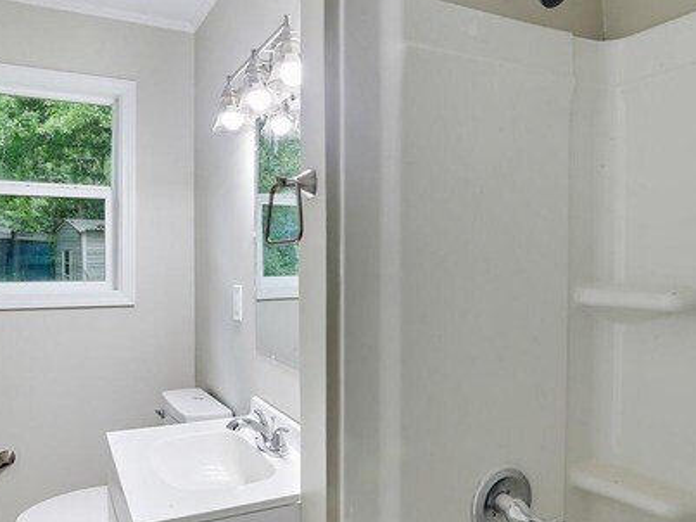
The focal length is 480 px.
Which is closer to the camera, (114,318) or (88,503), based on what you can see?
(88,503)

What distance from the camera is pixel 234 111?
1.40 meters

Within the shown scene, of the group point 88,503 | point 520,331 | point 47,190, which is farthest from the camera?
point 47,190

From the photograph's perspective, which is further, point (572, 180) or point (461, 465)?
point (572, 180)

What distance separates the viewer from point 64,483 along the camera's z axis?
1717 mm

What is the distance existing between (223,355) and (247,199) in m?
0.57

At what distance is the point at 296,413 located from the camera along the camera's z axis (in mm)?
1176

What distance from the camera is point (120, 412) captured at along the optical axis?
181cm

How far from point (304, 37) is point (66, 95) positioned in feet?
5.14

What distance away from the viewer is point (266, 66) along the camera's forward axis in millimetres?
1234

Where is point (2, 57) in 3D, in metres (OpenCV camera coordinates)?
(-1.24, -0.72, 1.69)

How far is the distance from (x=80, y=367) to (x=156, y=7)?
140 centimetres

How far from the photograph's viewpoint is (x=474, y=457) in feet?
2.29

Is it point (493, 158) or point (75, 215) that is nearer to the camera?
point (493, 158)

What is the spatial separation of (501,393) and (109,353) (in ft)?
5.24

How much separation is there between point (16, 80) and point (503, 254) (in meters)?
1.86

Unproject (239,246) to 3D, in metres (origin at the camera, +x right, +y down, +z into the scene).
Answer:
(-0.35, -0.04, 1.52)

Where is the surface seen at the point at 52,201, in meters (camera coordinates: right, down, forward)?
(-1.16, -0.23, 1.82)

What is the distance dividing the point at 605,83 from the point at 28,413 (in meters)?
2.00

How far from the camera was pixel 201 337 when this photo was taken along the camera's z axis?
74.1 inches

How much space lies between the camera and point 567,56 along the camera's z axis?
825mm

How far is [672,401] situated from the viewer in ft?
2.52

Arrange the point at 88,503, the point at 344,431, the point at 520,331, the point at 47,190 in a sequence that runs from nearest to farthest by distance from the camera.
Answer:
the point at 344,431, the point at 520,331, the point at 88,503, the point at 47,190
